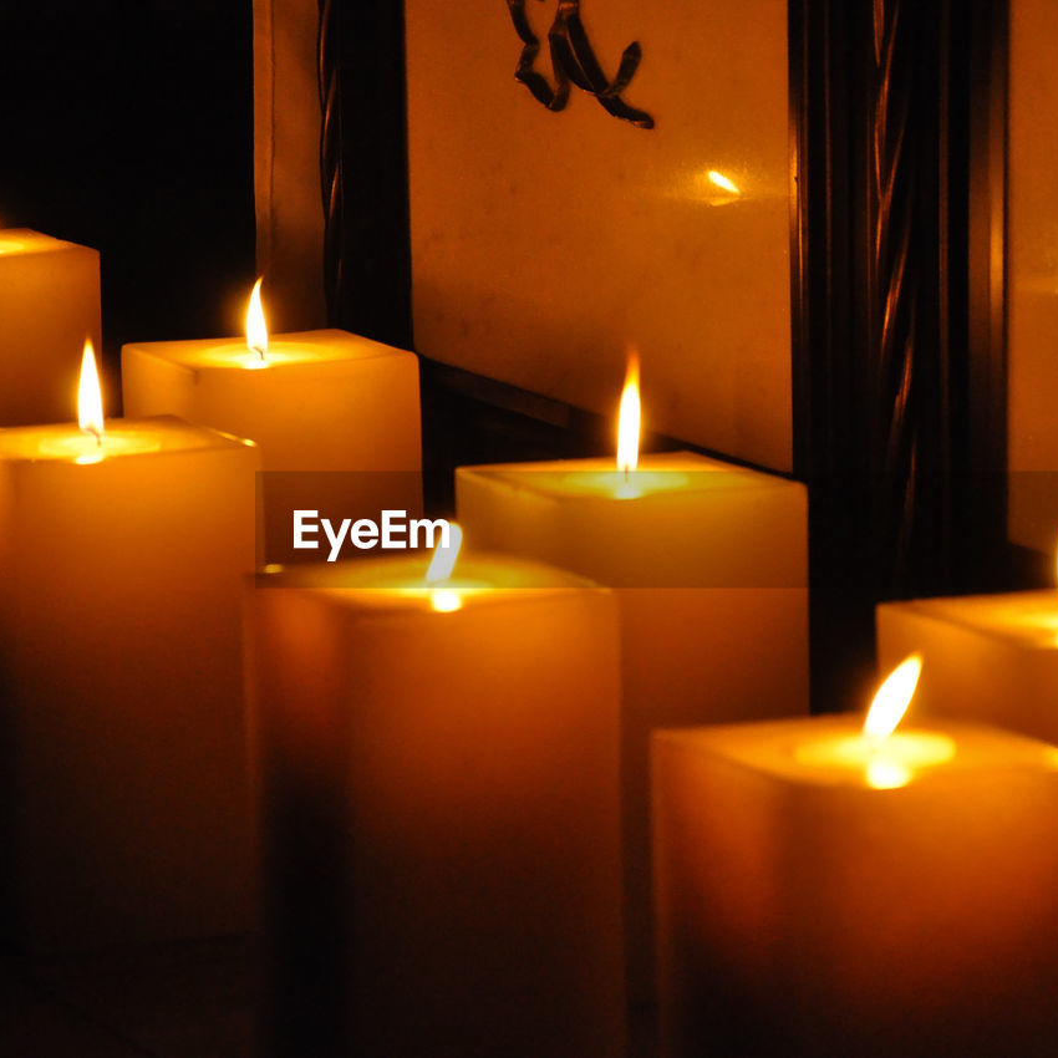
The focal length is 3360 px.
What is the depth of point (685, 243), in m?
0.971
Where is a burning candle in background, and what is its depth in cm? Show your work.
Position in the image: (666, 591)
Endpoints: (634, 357), (652, 993)
Apparent size = sqrt((652 - 634)^2 + (993 - 357)^2) = 636 px
Physical size ≈ 14.5 cm
Distance = focal length * physical size / apparent size = 3360 * 14.5 / 636 = 76.6 cm
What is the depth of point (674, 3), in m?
0.958
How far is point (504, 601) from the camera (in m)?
0.693
